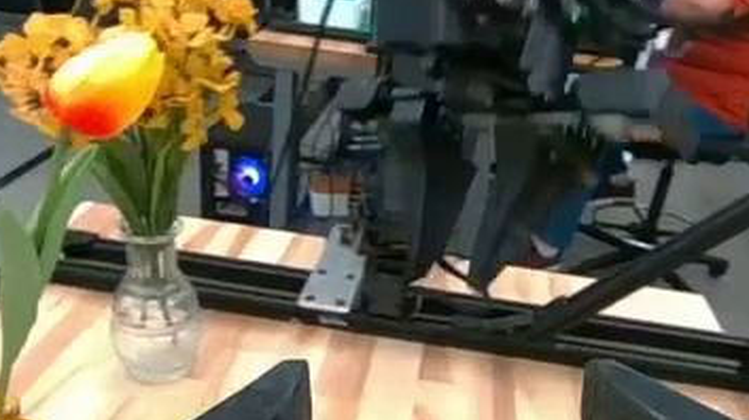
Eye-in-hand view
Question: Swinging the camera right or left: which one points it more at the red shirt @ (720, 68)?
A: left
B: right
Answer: B: right

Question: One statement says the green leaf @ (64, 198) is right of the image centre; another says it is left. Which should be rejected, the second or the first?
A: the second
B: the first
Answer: B: the first

